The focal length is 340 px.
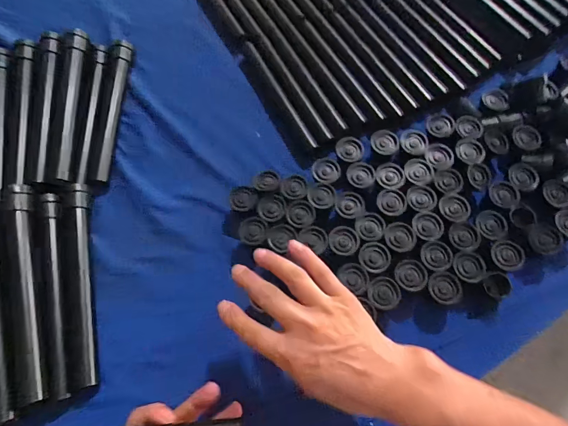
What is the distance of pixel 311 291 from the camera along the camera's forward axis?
292 mm

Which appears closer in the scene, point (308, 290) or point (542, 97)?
point (308, 290)

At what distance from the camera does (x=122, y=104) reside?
52.7 centimetres

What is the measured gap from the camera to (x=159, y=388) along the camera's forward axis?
0.390 metres

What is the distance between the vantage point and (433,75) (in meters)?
0.489

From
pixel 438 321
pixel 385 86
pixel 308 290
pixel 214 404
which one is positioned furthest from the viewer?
pixel 385 86

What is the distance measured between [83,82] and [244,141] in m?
0.257

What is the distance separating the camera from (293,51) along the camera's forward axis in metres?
0.531

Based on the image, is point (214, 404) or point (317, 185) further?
point (317, 185)

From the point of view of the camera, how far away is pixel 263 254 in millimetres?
317

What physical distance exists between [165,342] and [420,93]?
0.466 m

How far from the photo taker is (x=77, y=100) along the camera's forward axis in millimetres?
498

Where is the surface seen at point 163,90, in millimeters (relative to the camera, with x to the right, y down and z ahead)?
(-185, -189, 541)

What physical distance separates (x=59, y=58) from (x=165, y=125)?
17.5 cm

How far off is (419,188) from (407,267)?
10.0cm

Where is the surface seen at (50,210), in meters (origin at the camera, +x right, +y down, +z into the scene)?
(-0.293, -0.003, 0.445)

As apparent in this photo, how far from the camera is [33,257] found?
1.353ft

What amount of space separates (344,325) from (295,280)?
0.055 m

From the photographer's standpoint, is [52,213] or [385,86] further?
[385,86]

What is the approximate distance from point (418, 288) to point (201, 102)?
406mm

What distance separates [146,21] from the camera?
1.911 feet

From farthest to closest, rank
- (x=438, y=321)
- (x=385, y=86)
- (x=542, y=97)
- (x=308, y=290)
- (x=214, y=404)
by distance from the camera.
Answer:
(x=385, y=86) > (x=542, y=97) > (x=438, y=321) > (x=214, y=404) > (x=308, y=290)

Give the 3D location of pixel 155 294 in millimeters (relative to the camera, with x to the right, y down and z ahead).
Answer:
(-153, 98, 419)
